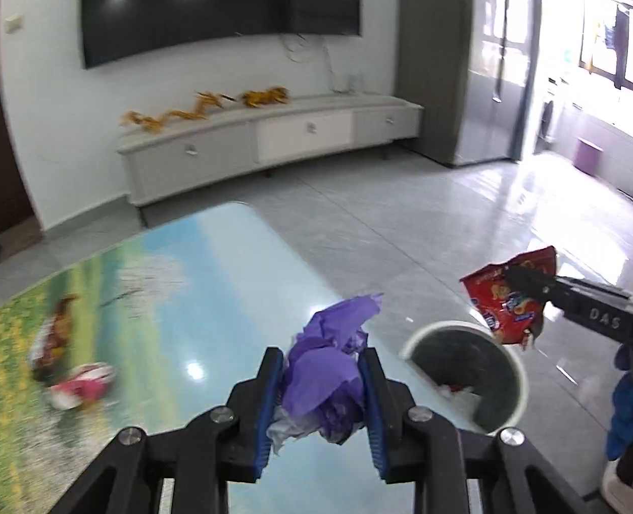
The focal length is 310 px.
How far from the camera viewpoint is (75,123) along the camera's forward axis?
3.515 feet

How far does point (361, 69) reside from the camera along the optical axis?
5.871ft

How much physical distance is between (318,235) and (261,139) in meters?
0.598

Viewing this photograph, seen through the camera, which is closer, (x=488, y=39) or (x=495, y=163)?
(x=488, y=39)

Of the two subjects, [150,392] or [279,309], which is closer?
[150,392]

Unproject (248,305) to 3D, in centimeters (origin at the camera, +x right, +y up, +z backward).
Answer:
(-7.3, -5.2, -32.5)

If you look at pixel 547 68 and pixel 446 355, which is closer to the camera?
pixel 446 355

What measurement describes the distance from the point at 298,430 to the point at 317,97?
189.1 cm

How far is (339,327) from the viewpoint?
4.60 inches

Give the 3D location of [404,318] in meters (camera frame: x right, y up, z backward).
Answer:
(0.269, -0.186, -0.904)

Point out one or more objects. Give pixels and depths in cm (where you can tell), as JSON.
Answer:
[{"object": "crumpled purple wrapper", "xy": [326, 369], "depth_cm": 9.4}, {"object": "red-and-white wrapper", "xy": [81, 384], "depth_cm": 20.2}, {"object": "table", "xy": [164, 299], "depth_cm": 33.1}, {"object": "brown wrapper", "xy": [54, 339]}, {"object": "round white-rimmed trash bin", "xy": [465, 379], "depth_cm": 56.3}]

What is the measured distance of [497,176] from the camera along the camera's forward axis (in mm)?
1908

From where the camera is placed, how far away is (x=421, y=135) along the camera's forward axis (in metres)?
1.982

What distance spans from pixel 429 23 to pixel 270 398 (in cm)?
223.4

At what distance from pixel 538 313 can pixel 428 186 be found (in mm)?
1616

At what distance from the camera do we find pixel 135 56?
1068 millimetres

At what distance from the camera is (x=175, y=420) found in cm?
21.8

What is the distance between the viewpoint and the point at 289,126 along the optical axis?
147.9cm
